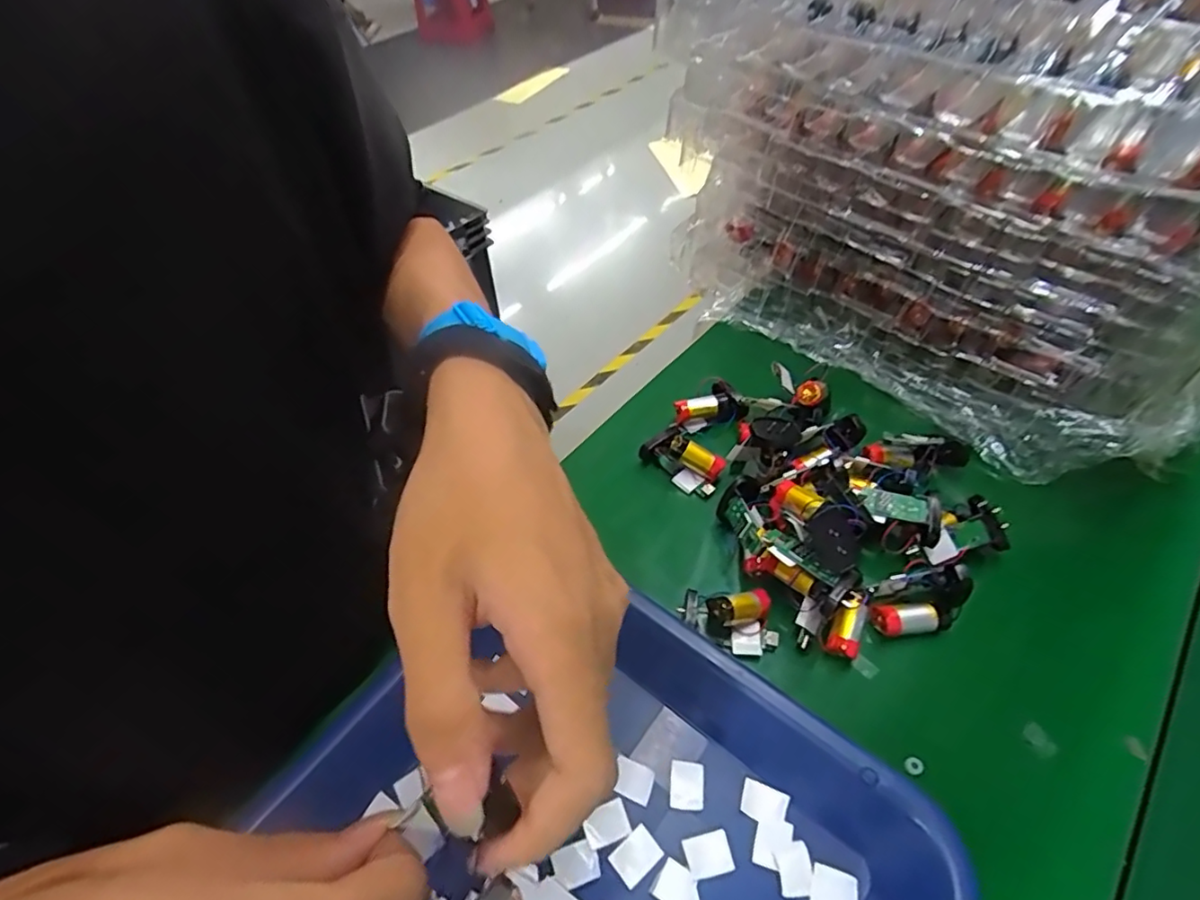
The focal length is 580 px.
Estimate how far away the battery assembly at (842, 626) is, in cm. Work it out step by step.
Endpoints: (854, 592), (838, 656)
Real size ≈ 3.5 cm
Size in pixels = √((854 − 838)² + (656 − 592)²) = 66 px
Depth = focal length × real size ÷ size in pixels = 580 × 3.5 ÷ 66 = 30.8 cm
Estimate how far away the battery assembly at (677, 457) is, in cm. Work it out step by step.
Endpoints: (647, 440), (715, 490)
Real size ≈ 5.5 cm
Size in pixels = √((715 − 647)² + (490 − 440)²) = 84 px
Depth = focal length × real size ÷ size in pixels = 580 × 5.5 ÷ 84 = 38.0 cm
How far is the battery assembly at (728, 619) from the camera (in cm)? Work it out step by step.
Endpoints: (677, 610), (769, 610)
Real size ≈ 4.9 cm
Size in pixels = 769 − 677 = 92 px
Depth = focal length × real size ÷ size in pixels = 580 × 4.9 ÷ 92 = 30.9 cm
